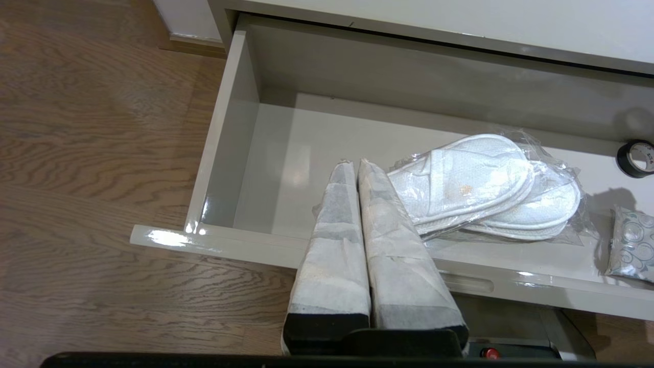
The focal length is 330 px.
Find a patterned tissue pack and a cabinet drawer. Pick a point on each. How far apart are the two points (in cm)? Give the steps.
Patterned tissue pack: at (633, 246), depth: about 50.6 cm
Cabinet drawer: at (224, 154), depth: about 44.0 cm
Gap in the image plane: about 62.2 cm
Depth gap = 50.6 - 44.0 = 6.6 cm
Distance = sqrt(gap in the image plane^2 + depth gap^2) = sqrt(62.2^2 + 6.6^2) = 62.5 cm
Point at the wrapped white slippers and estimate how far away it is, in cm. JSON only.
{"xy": [475, 184], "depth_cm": 48.0}
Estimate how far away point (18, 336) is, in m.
0.865
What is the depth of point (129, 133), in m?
1.008
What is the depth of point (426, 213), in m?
0.475
